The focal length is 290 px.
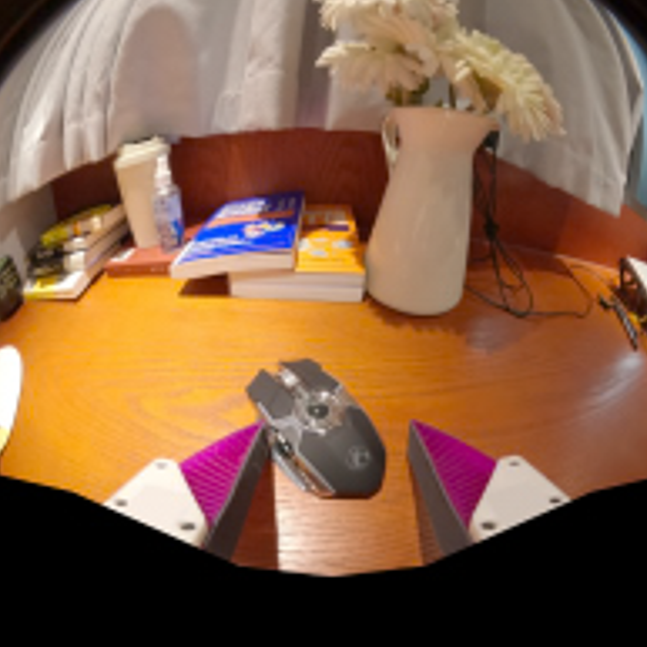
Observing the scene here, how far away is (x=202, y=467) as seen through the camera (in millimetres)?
102

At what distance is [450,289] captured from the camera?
30.0 centimetres

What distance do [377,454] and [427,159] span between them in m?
0.246

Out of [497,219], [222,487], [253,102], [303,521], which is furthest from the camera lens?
[497,219]

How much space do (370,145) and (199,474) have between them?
46.9 centimetres

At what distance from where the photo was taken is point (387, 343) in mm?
284

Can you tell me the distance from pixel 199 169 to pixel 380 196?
31.3 cm

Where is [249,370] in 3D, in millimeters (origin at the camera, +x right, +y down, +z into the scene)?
(-65, 42, 253)

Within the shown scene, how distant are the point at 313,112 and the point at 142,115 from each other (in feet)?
0.822

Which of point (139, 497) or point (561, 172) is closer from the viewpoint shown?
point (139, 497)

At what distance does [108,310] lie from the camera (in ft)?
1.005

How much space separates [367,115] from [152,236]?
0.348 m

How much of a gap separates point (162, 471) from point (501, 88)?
0.931ft

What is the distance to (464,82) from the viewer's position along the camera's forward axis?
0.423 ft

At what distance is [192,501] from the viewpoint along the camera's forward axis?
7.8cm

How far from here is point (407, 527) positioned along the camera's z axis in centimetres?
15.1

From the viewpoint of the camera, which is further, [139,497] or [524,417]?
[524,417]

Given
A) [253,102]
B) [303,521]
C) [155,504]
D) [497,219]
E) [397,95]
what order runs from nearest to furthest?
[155,504], [303,521], [397,95], [253,102], [497,219]

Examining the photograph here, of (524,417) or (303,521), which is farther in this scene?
(524,417)

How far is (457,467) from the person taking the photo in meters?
0.099

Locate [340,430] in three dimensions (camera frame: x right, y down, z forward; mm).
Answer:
(10, 67, 174)

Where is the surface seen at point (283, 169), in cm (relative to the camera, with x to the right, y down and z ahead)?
(-6.7, -24.8, 42.5)

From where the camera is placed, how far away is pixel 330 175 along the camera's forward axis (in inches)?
17.07
